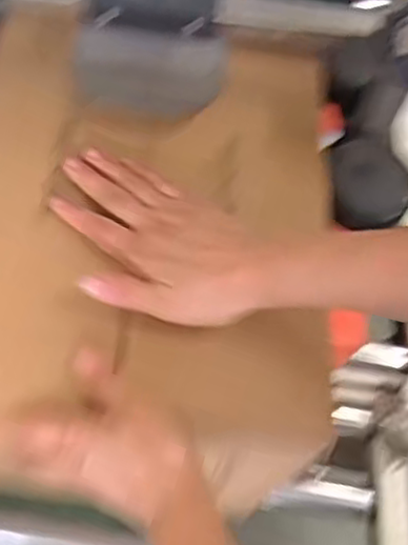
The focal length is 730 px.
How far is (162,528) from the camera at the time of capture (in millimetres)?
376

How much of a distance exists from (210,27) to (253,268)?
178 mm

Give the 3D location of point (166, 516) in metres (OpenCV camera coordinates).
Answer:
(-0.019, 0.117, 0.380)

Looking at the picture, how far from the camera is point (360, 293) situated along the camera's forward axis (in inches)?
16.31

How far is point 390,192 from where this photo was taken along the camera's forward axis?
21.97 inches

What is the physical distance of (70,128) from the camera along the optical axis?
1.735ft

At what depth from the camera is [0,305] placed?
0.785 meters

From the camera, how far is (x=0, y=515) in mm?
692

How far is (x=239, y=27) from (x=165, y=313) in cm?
20.3

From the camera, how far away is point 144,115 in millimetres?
528

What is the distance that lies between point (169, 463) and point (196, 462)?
0.045ft

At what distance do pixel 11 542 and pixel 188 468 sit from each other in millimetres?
368

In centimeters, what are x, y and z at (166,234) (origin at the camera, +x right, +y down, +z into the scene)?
(-2.4, -2.5, 46.7)

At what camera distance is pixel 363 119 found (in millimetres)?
606

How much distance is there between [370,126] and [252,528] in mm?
386

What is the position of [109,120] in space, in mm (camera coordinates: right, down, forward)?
(-70, -113, 529)

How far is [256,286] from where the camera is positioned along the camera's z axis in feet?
1.432
